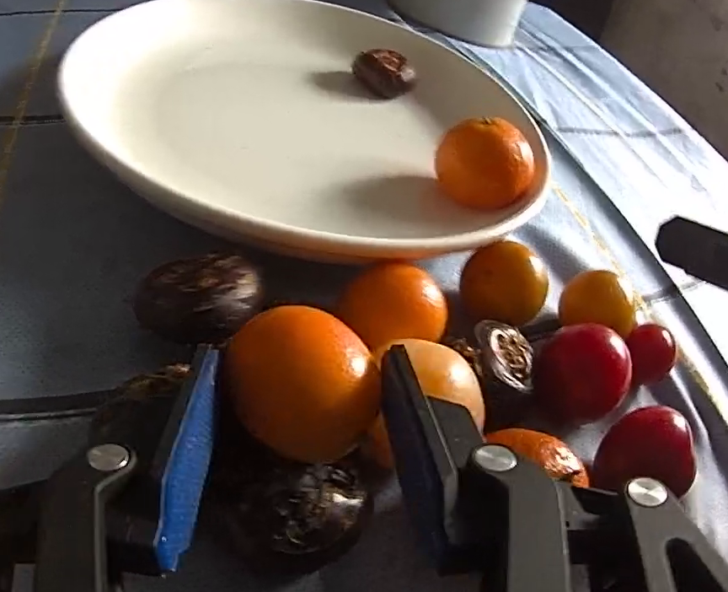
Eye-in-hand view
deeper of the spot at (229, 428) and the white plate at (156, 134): The white plate at (156, 134)
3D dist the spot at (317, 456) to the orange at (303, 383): 19mm
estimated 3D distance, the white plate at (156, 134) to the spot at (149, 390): 148mm
